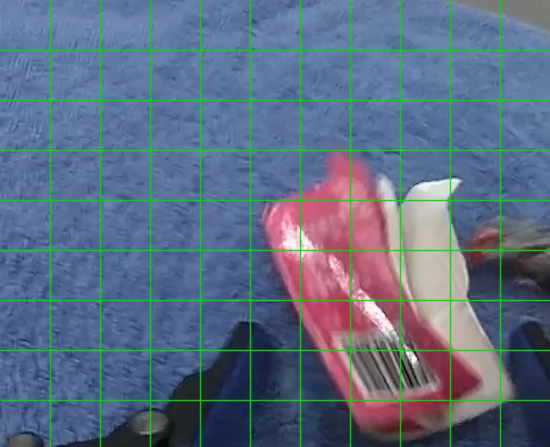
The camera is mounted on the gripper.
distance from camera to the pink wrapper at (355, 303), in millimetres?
111mm
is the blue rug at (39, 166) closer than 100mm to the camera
No
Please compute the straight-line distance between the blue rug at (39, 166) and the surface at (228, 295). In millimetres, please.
86mm
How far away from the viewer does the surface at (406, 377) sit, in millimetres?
102mm
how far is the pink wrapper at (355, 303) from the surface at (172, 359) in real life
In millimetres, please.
53mm
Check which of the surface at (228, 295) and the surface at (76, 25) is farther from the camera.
The surface at (76, 25)
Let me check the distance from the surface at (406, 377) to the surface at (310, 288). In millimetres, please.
33mm
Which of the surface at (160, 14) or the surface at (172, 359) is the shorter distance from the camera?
The surface at (172, 359)
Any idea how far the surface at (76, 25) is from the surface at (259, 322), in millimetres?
167mm
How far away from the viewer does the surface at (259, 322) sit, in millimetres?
131mm
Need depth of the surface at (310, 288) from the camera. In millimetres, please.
117mm
